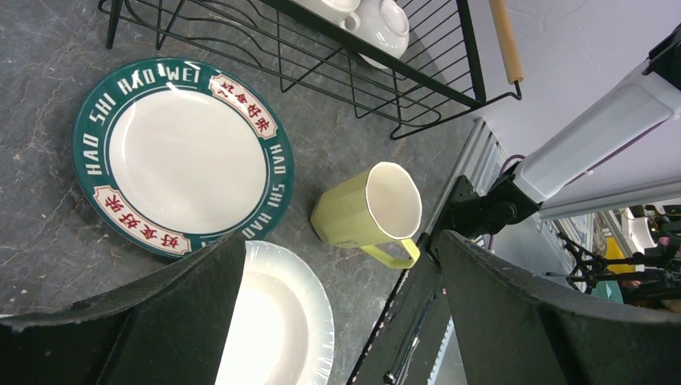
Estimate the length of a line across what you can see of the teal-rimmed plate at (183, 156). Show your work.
True size ~ 19.7 cm
Edges: (77, 177), (283, 130)
Size in pixels = sqrt((283 - 77)**2 + (177 - 130)**2) = 211 px
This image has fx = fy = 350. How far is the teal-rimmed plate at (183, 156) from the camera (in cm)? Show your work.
Depth = focal length * true size / size in pixels = 350 * 19.7 / 211 = 32.7 cm
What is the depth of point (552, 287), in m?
0.085
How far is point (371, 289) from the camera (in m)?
0.453
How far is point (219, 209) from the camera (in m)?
0.343
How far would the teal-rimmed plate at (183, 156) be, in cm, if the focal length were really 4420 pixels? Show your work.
Depth = focal length * true size / size in pixels = 4420 * 19.7 / 211 = 412.7 cm
